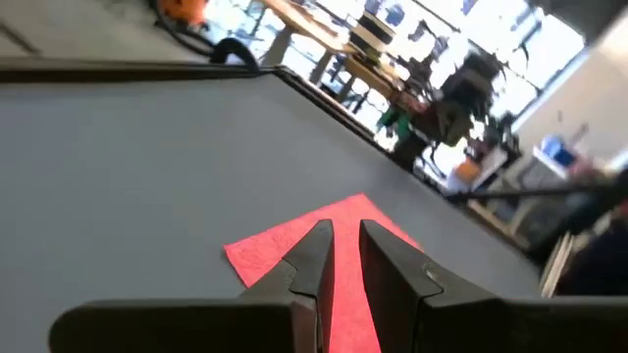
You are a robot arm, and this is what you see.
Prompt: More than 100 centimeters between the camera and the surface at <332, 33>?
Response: yes

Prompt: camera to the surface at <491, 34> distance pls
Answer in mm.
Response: ~3366 millimeters

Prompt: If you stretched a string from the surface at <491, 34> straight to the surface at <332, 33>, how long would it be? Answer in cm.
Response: ~234.3 centimeters

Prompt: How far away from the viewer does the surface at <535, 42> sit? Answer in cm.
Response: ~327.2 centimeters

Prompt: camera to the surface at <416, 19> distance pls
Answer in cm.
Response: ~326.4 centimeters

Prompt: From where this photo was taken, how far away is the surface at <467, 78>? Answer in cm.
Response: ~55.0 centimeters

